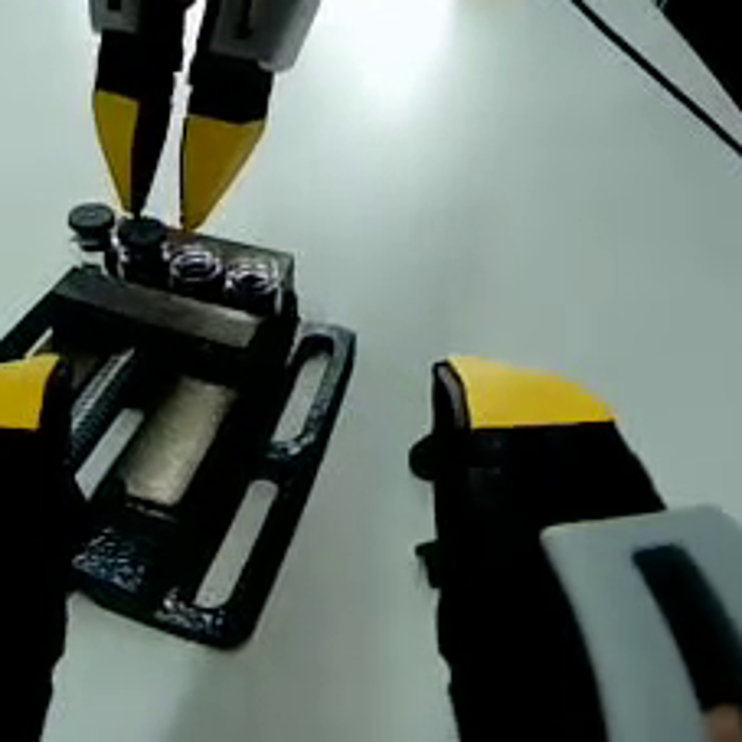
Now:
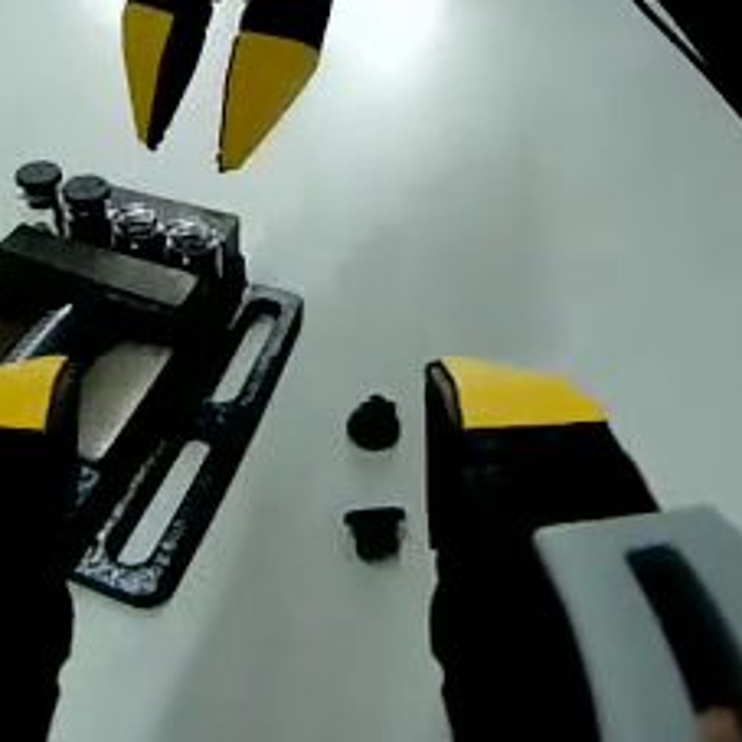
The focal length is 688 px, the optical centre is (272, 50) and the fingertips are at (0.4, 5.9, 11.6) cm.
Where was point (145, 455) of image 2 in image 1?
[215, 498]
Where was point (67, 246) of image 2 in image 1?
[122, 289]
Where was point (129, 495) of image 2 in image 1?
[202, 537]
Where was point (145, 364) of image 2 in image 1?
[210, 405]
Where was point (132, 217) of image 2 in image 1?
[189, 258]
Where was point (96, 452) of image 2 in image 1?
[162, 495]
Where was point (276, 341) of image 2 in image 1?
[332, 377]
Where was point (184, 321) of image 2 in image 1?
[246, 361]
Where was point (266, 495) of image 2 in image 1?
[333, 530]
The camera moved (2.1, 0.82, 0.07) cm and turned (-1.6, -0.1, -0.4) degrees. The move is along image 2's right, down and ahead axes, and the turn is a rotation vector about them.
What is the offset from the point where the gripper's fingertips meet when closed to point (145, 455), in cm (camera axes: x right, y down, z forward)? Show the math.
In image 1: (215, 498)
Lens distortion: too large to triangulate
Depth ≈ 19.2 cm
Right of the camera ≈ -4.1 cm
Down from the camera ≈ 13.1 cm
From the fingertips = (right, down, depth) − fingertips = (-4.1, 13.1, 19.2) − (0.4, 5.9, 11.6) = (-4.5, 7.2, 7.6) cm
Is that point where the fingertips would close? no
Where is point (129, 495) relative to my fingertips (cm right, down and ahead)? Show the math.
In image 1: (202, 537)
Lens distortion: too large to triangulate
Depth ≈ 17.9 cm
Right of the camera ≈ -4.5 cm
Down from the camera ≈ 13.9 cm
From the fingertips = (right, down, depth) − fingertips = (-4.5, 13.9, 17.9) − (0.4, 5.9, 11.6) = (-4.9, 8.0, 6.3) cm
Is that point where the fingertips would close? no
